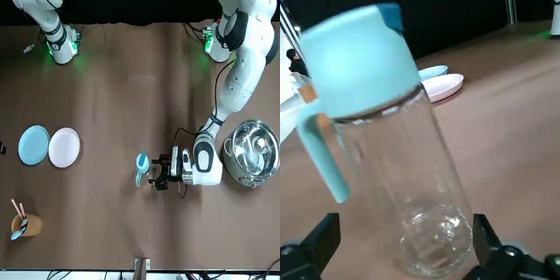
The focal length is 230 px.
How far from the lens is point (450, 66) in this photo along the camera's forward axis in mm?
863

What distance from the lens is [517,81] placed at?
51.8 centimetres

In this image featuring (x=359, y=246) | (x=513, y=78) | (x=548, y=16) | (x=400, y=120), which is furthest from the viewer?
(x=548, y=16)

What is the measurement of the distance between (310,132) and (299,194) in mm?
266

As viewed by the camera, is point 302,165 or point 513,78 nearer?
point 302,165

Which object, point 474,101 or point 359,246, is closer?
point 359,246

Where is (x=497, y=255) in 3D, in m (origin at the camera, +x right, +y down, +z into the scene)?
(0.032, 0.048, 0.093)

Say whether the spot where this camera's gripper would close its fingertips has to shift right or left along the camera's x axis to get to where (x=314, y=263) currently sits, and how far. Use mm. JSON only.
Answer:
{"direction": "left", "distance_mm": 42}

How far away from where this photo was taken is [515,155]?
0.29 m

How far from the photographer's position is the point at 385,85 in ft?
0.41

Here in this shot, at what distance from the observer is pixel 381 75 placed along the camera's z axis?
12.3cm

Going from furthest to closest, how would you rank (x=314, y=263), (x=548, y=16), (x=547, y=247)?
(x=548, y=16)
(x=547, y=247)
(x=314, y=263)

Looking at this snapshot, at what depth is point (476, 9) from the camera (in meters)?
1.25

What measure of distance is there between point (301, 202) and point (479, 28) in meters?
1.30

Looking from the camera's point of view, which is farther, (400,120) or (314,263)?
(400,120)

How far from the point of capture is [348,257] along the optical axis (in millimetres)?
238

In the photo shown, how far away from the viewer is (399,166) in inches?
5.62

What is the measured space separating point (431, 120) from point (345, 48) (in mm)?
65

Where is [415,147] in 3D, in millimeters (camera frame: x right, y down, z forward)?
(-3, 5, 140)

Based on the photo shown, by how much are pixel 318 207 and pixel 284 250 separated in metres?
0.26

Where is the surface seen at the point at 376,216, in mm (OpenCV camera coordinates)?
(-55, 95, 278)

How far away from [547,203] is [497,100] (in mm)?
285

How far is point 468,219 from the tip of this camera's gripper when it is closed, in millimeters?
67

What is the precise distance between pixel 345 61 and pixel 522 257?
125 millimetres

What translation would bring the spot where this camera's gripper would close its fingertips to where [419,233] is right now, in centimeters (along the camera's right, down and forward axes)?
(0.8, 1.6, 1.0)

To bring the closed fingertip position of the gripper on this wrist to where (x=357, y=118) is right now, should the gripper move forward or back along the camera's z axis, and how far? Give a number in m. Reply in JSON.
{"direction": "back", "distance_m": 0.023}

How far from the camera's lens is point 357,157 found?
0.14 meters
